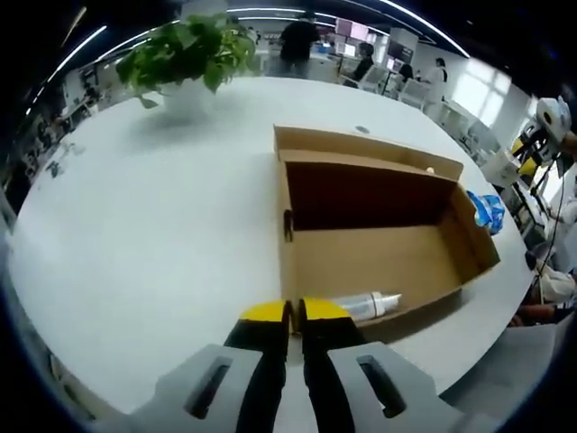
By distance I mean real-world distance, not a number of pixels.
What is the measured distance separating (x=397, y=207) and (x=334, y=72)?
9.718ft

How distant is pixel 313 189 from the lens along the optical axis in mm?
209

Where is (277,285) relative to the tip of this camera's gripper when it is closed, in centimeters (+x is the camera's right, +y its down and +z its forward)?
(-1.7, 2.5, 7.0)

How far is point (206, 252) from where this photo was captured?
0.678 feet

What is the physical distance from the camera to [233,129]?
38.6cm

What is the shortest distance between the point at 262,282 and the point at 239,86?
775 mm

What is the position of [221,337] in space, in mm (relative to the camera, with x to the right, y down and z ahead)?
(-74, 123, 151)

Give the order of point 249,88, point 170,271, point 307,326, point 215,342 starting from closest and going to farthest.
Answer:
1. point 307,326
2. point 215,342
3. point 170,271
4. point 249,88

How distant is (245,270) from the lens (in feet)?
0.661

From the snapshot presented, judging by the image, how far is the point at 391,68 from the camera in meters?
2.427

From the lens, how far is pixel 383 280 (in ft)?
0.684

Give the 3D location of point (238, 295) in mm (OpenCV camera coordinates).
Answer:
(-60, 85, 182)

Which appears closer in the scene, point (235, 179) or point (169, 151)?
point (235, 179)

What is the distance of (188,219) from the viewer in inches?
9.07

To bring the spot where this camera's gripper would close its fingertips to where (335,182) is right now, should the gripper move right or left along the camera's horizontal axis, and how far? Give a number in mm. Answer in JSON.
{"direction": "right", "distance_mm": 47}

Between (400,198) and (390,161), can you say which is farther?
(390,161)

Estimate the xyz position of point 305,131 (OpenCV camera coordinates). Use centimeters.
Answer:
(1.7, -14.6, 31.0)

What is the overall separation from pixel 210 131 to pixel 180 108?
0.409 ft

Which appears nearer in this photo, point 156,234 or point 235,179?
point 156,234

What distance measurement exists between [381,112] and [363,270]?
68.6 centimetres

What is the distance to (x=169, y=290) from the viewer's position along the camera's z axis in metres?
0.169

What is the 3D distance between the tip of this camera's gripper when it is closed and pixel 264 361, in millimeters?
69

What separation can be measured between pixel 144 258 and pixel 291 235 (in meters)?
0.202

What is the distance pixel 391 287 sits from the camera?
0.203 metres

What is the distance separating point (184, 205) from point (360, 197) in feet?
0.796

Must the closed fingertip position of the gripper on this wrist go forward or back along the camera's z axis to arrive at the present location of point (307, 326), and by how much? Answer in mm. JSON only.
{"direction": "back", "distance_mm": 46}

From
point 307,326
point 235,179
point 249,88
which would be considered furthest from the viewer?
point 249,88
